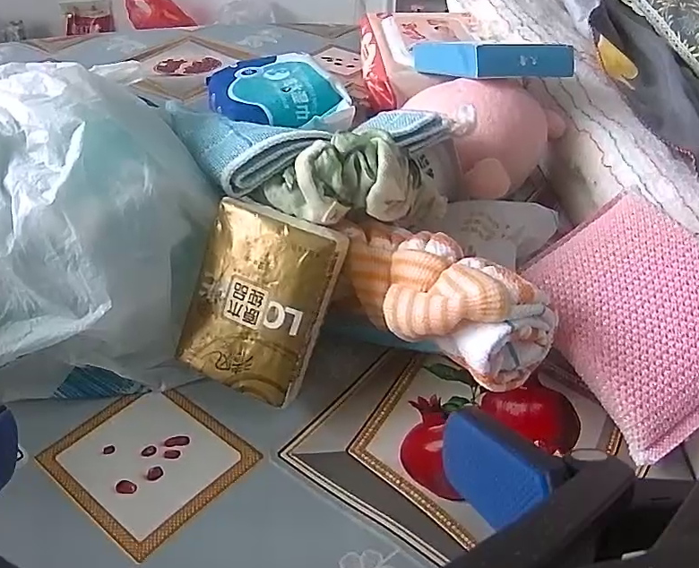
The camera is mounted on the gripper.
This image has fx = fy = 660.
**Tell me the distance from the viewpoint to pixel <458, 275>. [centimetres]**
Roughly 26.7 cm.

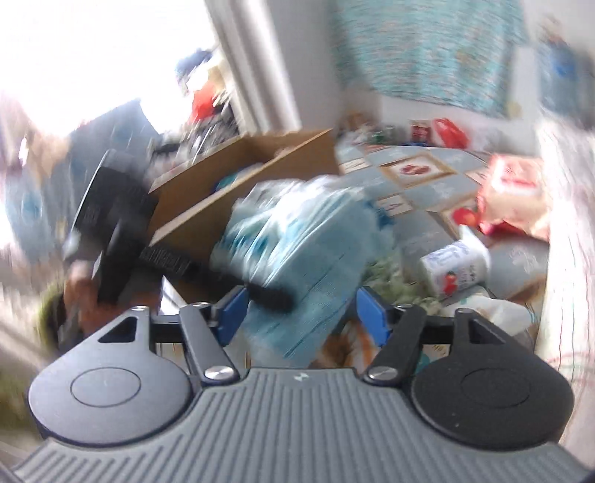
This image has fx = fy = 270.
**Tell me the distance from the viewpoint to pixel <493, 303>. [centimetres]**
Roughly 22.0 cm.

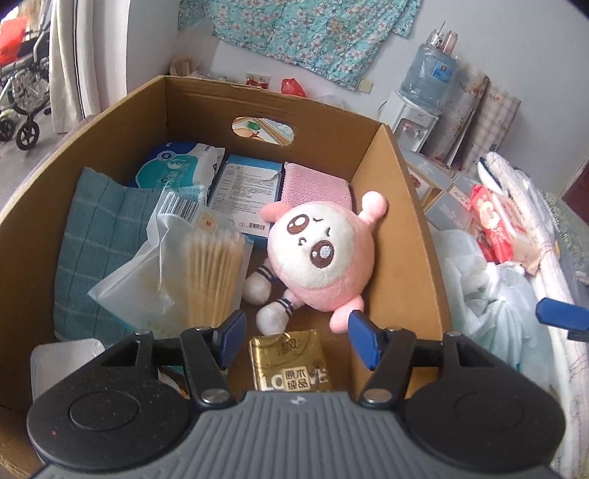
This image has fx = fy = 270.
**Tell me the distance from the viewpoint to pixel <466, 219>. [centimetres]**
Roughly 44.0 cm.

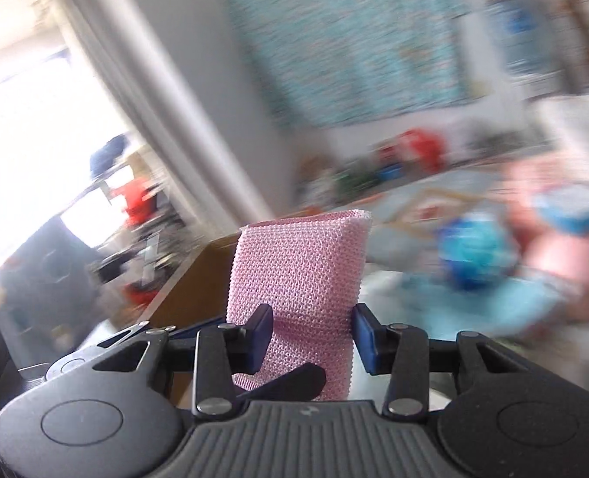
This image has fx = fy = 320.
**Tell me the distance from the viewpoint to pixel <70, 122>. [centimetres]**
Roughly 250.9 cm.

